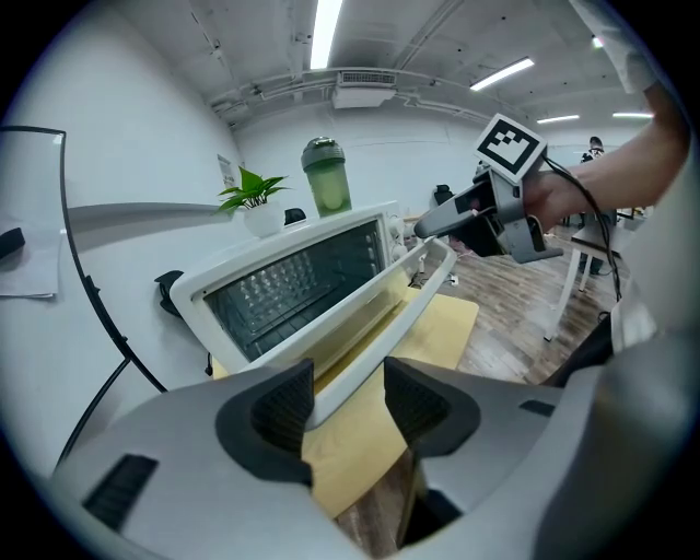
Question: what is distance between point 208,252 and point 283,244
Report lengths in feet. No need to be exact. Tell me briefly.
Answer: 6ft

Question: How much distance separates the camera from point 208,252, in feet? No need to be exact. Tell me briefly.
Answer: The depth is 4ft.

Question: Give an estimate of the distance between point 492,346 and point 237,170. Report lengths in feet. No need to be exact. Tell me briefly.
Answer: Best guess: 13ft.

